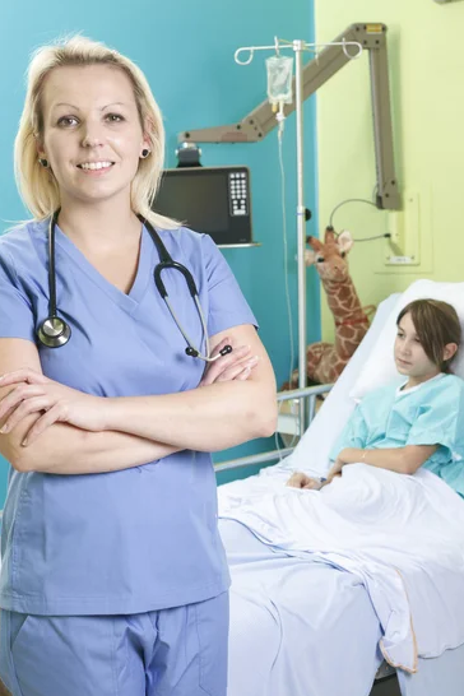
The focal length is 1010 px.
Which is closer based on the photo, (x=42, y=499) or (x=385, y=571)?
(x=42, y=499)

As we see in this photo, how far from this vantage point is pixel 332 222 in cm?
410

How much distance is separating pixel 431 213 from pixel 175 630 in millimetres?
2625

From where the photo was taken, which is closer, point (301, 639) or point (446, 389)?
point (301, 639)

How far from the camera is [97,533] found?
136 centimetres

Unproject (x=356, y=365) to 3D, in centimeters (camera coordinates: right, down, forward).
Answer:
(40, 6, 322)

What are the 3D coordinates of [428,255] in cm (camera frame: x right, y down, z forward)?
(73, -34, 372)

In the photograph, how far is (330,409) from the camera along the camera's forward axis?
3142mm

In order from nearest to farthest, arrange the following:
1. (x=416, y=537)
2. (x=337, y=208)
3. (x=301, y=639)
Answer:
(x=301, y=639) → (x=416, y=537) → (x=337, y=208)

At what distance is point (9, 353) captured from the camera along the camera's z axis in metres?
1.38

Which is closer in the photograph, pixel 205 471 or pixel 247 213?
pixel 205 471

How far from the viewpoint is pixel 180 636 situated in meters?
1.39

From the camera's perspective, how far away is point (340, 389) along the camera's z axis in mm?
3186

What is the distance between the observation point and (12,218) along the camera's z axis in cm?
337

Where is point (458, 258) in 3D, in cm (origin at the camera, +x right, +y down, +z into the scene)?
(82, -32, 364)

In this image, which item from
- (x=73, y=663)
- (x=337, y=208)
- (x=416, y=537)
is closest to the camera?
(x=73, y=663)

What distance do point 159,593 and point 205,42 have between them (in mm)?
2874

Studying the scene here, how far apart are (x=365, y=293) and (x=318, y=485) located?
1363mm

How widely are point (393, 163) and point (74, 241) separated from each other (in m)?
2.46

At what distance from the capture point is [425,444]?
8.55 ft

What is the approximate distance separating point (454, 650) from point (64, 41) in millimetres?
1539

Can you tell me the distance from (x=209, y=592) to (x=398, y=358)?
1476 mm

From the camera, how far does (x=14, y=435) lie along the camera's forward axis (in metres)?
1.35
